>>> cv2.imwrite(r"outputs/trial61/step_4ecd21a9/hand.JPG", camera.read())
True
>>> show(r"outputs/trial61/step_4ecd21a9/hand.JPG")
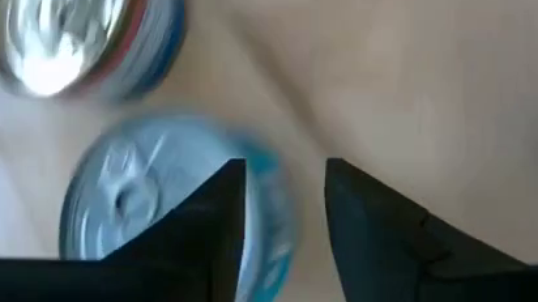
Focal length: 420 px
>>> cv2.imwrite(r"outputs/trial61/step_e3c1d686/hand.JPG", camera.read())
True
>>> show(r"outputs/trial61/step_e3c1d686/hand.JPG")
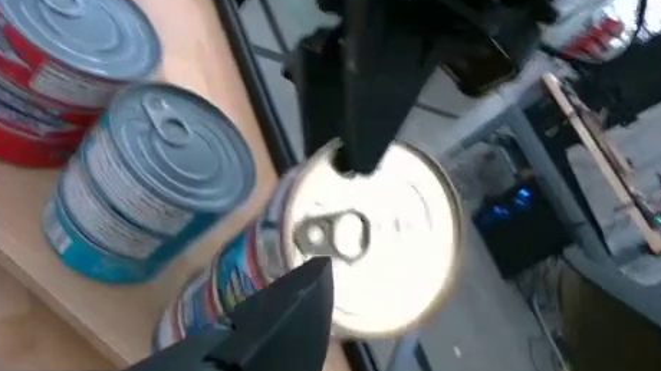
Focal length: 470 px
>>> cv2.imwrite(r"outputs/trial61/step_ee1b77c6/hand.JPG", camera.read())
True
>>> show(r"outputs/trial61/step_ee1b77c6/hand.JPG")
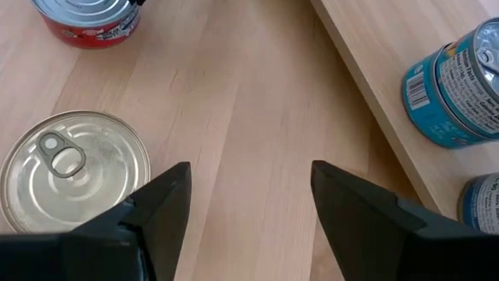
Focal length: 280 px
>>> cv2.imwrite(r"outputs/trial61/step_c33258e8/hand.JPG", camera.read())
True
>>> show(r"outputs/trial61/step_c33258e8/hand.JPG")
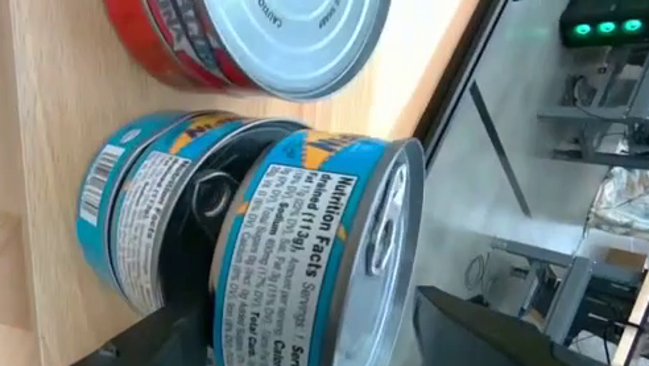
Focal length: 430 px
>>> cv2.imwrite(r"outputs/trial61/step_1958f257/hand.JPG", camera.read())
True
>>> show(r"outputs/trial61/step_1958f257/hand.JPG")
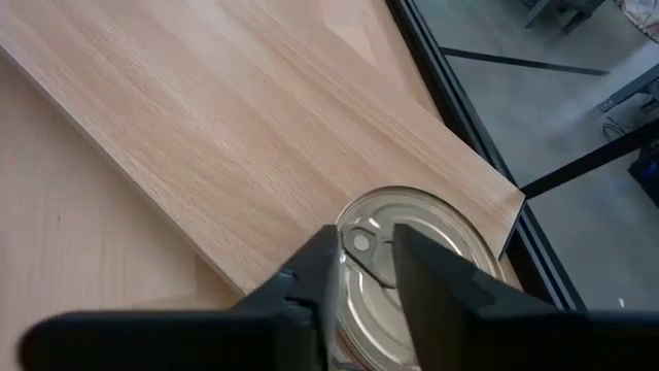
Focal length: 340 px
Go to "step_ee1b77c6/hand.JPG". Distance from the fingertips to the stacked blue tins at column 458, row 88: 18 cm.
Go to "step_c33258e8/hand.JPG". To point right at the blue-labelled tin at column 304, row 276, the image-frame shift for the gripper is up.
